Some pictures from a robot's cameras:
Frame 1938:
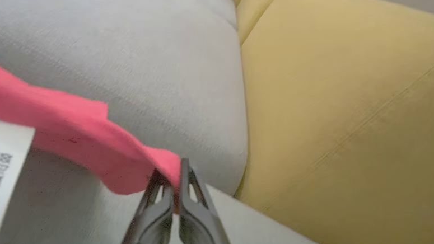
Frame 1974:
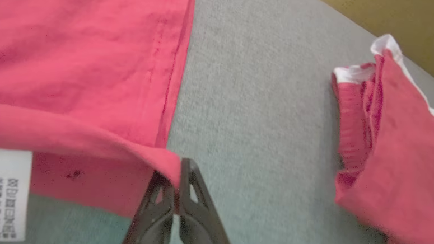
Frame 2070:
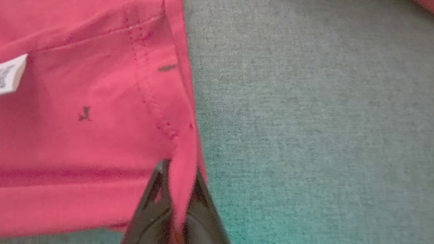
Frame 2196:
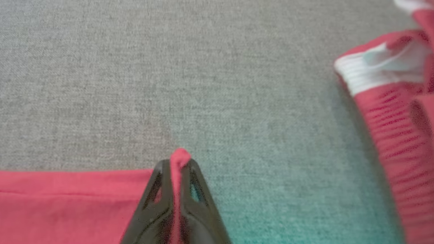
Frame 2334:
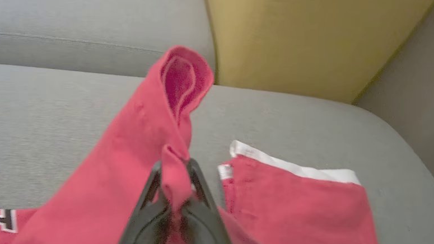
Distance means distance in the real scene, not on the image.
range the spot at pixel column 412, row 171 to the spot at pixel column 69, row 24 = 618 mm
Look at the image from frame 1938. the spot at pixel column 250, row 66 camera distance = 930 mm
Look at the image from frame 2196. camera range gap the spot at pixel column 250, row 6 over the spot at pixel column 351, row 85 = 43 mm
